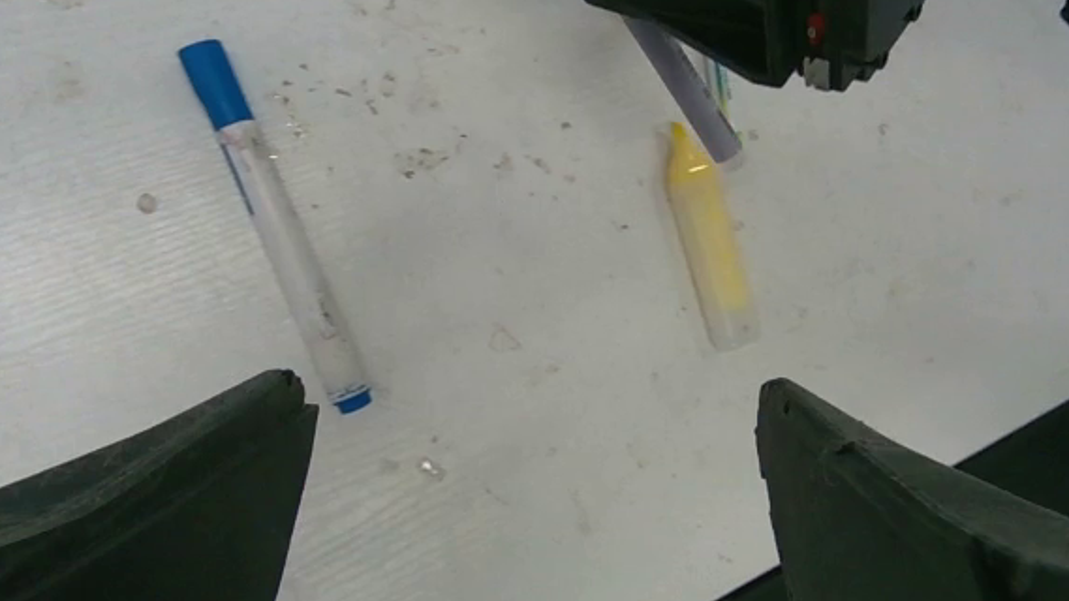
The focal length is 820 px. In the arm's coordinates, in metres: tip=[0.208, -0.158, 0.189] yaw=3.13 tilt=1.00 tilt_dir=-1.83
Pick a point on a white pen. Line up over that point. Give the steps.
White pen: at (292, 261)
Going straight down, the gripper lands at: (379, 367)
Gap right in the picture ≈ -0.034 m
Gap up in the picture ≈ 0.040 m
Picture right, in the arm's axes = (cos(yaw), sin(yaw)) = (cos(3.13), sin(3.13)) = (-1.000, 0.012)
Picture up, in the arm's axes = (-sin(yaw), cos(yaw)) = (-0.012, -1.000)
Move = gap right * picture right + gap up * picture up = -0.034 * (-1.000, 0.012) + 0.040 * (-0.012, -1.000) = (0.034, -0.040) m
Target = tip + move = (0.208, -0.158) + (0.034, -0.040) = (0.242, -0.198) m
Length of the move = sqrt(0.034^2 + (-0.040)^2) = 0.052 m
Lined up already (within 0.02 m)? 0.052 >= 0.02, so no
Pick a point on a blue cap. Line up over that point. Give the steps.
Blue cap: at (211, 81)
Going straight down, the gripper lands at: (379, 367)
Gap right in the picture ≈ -0.064 m
Gap up in the picture ≈ 0.102 m
Picture right, in the arm's axes = (cos(yaw), sin(yaw)) = (cos(3.13), sin(3.13)) = (-1.000, 0.012)
Picture up, in the arm's axes = (-sin(yaw), cos(yaw)) = (-0.012, -1.000)
Move = gap right * picture right + gap up * picture up = -0.064 * (-1.000, 0.012) + 0.102 * (-0.012, -1.000) = (0.063, -0.103) m
Target = tip + move = (0.208, -0.158) + (0.063, -0.103) = (0.271, -0.261) m
Length of the move = sqrt(0.063^2 + (-0.103)^2) = 0.121 m
Lined up already (within 0.02 m)? 0.121 >= 0.02, so no
